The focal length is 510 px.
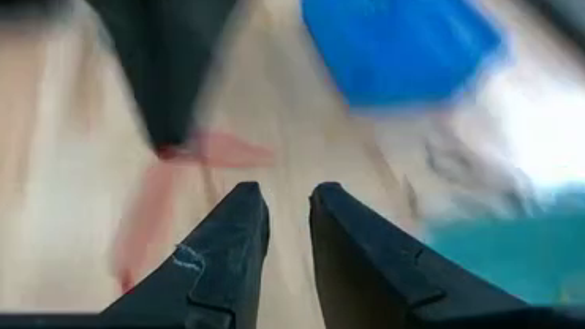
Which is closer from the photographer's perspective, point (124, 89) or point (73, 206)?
point (73, 206)

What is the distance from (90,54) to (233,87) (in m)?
0.110

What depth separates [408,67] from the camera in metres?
0.335

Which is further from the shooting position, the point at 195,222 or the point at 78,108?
the point at 78,108

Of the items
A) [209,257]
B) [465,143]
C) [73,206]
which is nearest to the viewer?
[209,257]

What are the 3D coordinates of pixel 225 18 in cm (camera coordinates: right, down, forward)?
(-2.3, -4.9, 16.8)

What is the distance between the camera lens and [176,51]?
5.99 inches

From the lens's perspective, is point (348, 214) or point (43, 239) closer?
point (348, 214)

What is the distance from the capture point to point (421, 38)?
43.0cm

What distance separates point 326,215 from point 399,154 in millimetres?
266

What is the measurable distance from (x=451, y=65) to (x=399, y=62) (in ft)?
0.137

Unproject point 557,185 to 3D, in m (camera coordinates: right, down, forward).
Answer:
(0.173, 0.013, 0.356)

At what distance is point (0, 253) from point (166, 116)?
0.158 metres

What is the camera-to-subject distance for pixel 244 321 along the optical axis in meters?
0.066

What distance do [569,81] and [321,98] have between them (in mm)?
222

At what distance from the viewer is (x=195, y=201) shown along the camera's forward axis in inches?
11.58

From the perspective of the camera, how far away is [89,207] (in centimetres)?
27.9

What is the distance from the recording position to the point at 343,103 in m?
0.376

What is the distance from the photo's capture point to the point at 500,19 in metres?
0.500

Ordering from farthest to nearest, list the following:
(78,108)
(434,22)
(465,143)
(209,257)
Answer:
(434,22)
(465,143)
(78,108)
(209,257)

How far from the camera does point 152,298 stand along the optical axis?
6.1 centimetres

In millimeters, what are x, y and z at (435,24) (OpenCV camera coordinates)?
(114, -113, 415)

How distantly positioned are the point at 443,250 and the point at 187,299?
210mm
